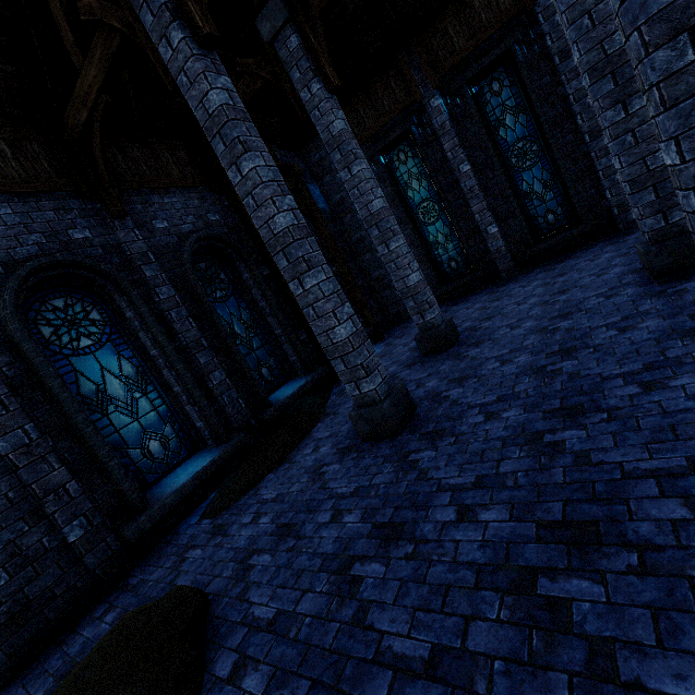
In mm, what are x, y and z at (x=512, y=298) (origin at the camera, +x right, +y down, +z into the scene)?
(4004, -1198, 8466)

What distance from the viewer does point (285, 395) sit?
320 inches

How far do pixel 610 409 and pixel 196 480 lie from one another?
5908mm

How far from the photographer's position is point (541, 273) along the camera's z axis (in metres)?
9.30

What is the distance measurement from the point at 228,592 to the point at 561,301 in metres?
6.88

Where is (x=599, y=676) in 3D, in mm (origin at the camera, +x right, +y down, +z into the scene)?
(1174, 1533, 1626)

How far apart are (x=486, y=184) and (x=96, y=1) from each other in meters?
9.27

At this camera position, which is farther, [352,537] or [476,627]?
[352,537]

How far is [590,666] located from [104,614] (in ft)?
17.6

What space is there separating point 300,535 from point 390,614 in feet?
5.39

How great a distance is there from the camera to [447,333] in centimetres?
720

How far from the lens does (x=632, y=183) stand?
198 inches

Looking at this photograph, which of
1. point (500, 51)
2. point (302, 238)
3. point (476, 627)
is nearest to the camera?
point (476, 627)

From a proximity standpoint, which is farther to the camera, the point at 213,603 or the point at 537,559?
the point at 213,603

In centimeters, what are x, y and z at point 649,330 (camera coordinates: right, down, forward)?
(358, -21, 412)

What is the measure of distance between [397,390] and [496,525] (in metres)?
2.53

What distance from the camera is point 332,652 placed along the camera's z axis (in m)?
2.40

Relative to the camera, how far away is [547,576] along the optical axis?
7.06 ft

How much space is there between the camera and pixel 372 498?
382 cm

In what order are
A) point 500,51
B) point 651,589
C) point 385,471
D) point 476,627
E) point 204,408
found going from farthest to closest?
point 500,51 → point 204,408 → point 385,471 → point 476,627 → point 651,589

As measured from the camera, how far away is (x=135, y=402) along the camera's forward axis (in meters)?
6.30

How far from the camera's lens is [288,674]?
95.1 inches

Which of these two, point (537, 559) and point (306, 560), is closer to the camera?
point (537, 559)
